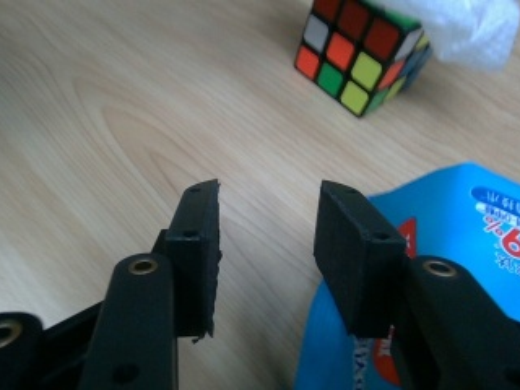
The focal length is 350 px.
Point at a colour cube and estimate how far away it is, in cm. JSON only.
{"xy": [364, 52], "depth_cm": 18.3}
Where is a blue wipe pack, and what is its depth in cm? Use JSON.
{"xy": [472, 220], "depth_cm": 10.3}
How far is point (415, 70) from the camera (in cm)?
21.0
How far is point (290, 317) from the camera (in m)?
0.14
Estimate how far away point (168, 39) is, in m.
0.23
